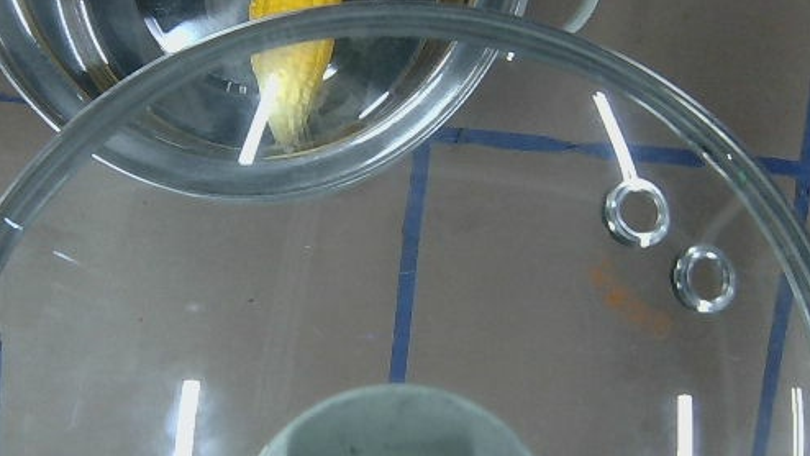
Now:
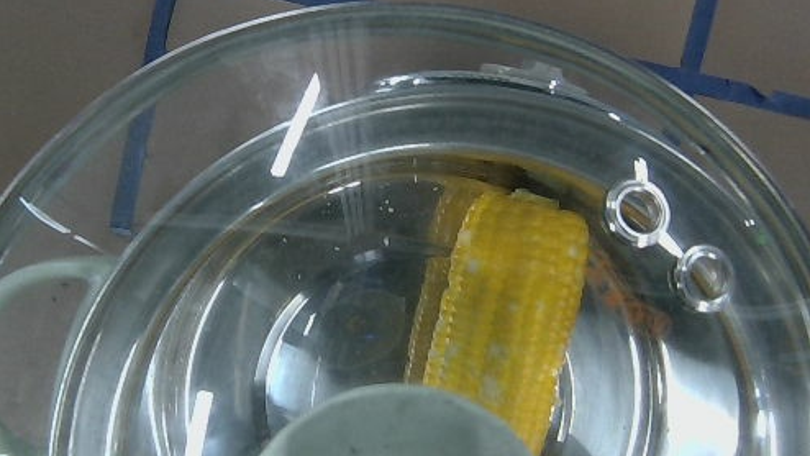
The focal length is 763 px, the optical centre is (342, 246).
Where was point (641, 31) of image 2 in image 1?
out of view
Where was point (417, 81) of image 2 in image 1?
out of view
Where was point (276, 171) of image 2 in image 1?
out of view
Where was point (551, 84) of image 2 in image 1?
out of view
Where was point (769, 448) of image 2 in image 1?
out of view
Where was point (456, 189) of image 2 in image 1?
out of view
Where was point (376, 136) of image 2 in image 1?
out of view
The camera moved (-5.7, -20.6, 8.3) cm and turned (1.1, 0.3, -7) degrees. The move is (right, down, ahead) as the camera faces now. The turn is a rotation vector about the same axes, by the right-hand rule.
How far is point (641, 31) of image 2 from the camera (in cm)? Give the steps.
In image 1: out of view, so can't triangulate
Depth by eye: about 35.0 cm
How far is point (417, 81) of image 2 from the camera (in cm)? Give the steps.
In image 1: out of view, so can't triangulate
Depth by eye: about 19.6 cm
